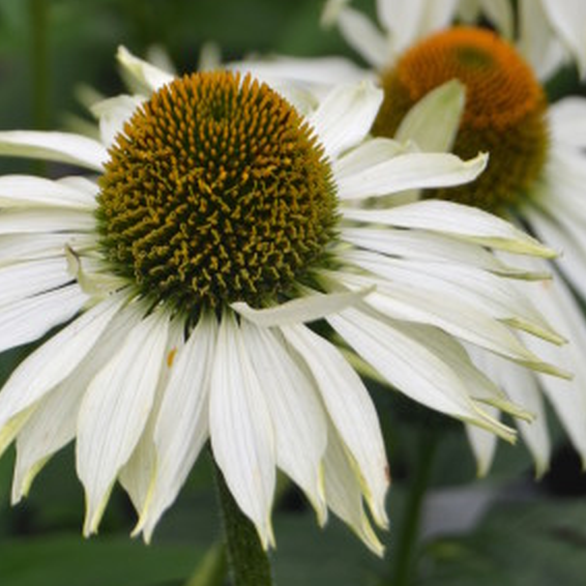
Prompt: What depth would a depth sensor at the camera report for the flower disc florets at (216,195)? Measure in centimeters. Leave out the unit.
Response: 29.7

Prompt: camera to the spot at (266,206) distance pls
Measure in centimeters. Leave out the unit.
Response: 29.6

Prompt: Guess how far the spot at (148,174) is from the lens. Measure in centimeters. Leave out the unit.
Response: 30.1

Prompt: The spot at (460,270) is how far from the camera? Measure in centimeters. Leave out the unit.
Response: 28.7

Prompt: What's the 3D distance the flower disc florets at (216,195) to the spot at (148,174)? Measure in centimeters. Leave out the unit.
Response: 1.0

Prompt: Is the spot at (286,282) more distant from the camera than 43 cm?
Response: no

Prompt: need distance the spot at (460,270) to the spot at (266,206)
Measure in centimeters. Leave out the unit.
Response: 2.8

